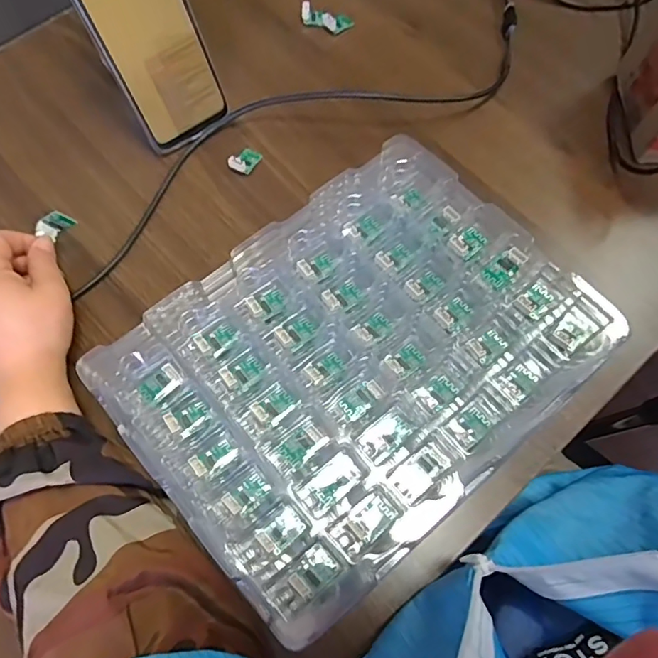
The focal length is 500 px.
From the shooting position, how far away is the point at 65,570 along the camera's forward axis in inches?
9.55

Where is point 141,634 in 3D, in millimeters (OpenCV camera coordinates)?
(-96, 157, 238)

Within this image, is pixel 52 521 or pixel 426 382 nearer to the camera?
pixel 52 521

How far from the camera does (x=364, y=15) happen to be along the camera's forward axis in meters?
0.506

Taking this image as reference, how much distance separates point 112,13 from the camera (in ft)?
1.240

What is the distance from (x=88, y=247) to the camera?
40.2 cm

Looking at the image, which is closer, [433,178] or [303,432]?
[303,432]

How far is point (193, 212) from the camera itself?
0.420 m

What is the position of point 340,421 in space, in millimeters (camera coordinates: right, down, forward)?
(7, 60, 309)

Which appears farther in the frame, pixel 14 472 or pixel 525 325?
pixel 525 325

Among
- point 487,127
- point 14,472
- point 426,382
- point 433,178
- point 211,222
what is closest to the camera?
point 14,472

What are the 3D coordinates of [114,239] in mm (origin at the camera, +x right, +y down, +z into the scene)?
(-172, -69, 406)

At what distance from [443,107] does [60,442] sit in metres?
0.411

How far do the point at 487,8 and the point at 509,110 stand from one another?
0.382ft

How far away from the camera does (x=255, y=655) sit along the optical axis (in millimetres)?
271

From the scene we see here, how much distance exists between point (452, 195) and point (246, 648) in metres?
0.325

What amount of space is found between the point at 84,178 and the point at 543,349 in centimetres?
38.3

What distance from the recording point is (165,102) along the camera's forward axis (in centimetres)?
42.0

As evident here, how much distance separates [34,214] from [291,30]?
0.954 feet

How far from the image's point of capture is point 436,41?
50.0 centimetres

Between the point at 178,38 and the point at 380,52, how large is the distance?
18.7cm

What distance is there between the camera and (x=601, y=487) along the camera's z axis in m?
0.302

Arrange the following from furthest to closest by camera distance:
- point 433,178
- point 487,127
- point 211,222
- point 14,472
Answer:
point 487,127
point 211,222
point 433,178
point 14,472
